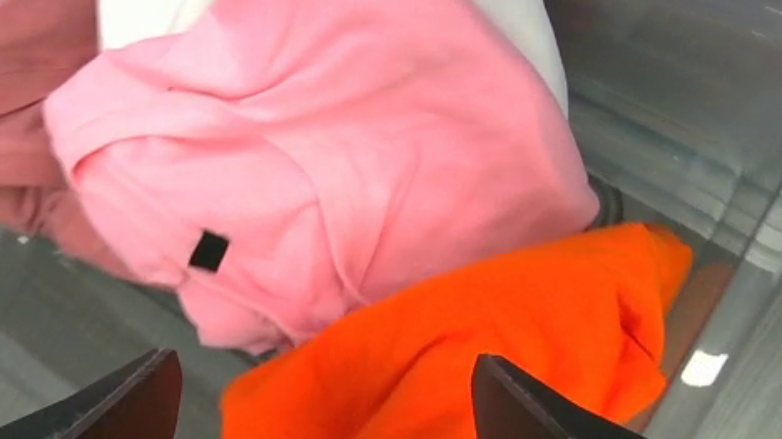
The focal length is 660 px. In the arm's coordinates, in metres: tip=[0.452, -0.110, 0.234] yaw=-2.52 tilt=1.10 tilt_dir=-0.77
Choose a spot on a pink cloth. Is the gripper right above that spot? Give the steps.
Pink cloth: at (343, 126)
Spot straight below the gripper: (420, 393)
Error right in the picture ≈ -0.032 m
Error up in the picture ≈ 0.117 m
Picture right, in the arm's axes = (cos(yaw), sin(yaw)) = (cos(-2.52), sin(-2.52)) = (-0.813, -0.582)
Picture up, in the arm's axes = (-sin(yaw), cos(yaw)) = (0.582, -0.813)
Move = error right · picture right + error up · picture up = -0.032 · (-0.813, -0.582) + 0.117 · (0.582, -0.813) = (0.094, -0.076) m
Goal = tip + move = (0.452, -0.110) + (0.094, -0.076) = (0.546, -0.186) m
Distance to move = √(0.094² + (-0.076)²) = 0.121 m
Lined up (within 0.02 m)? 0.121 ≥ 0.02, so no
